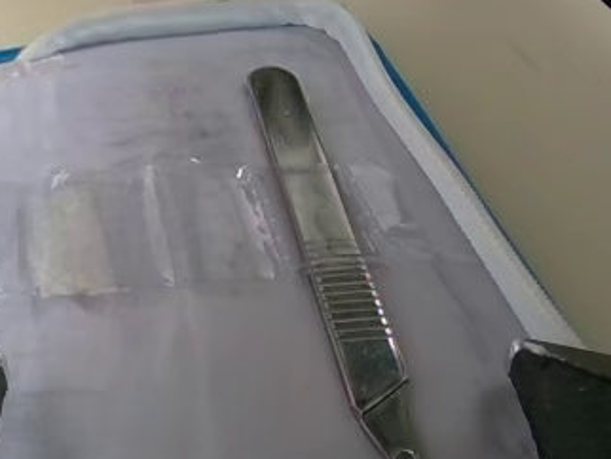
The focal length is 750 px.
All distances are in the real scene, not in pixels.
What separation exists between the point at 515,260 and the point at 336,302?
0.029 metres

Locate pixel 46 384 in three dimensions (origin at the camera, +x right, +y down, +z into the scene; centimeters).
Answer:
(-3.6, 2.2, 10.0)

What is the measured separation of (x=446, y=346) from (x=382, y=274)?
0.016 meters

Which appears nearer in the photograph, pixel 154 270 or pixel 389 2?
pixel 154 270

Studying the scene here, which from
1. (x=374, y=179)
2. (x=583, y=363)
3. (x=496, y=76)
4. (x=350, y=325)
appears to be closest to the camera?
(x=583, y=363)

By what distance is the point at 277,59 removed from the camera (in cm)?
16.6

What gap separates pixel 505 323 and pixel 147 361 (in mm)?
53

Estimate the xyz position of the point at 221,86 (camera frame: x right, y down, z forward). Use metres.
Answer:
(-0.018, -0.029, 0.156)

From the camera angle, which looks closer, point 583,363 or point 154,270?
point 583,363

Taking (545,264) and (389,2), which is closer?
(545,264)

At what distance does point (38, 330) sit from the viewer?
4.19 inches

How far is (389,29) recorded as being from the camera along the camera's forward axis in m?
0.193

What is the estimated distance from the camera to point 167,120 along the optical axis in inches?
5.78

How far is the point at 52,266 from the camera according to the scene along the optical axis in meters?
0.116

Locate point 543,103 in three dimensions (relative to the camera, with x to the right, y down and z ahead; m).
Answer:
(0.048, -0.026, 0.166)

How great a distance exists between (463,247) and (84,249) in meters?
0.062

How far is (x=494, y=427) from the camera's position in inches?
4.01

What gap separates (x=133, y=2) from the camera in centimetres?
20.6

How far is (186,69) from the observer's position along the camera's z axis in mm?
158

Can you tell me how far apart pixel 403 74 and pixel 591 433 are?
107 mm

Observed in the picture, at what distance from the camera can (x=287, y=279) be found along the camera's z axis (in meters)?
0.120

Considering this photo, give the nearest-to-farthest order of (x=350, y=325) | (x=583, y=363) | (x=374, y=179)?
1. (x=583, y=363)
2. (x=350, y=325)
3. (x=374, y=179)
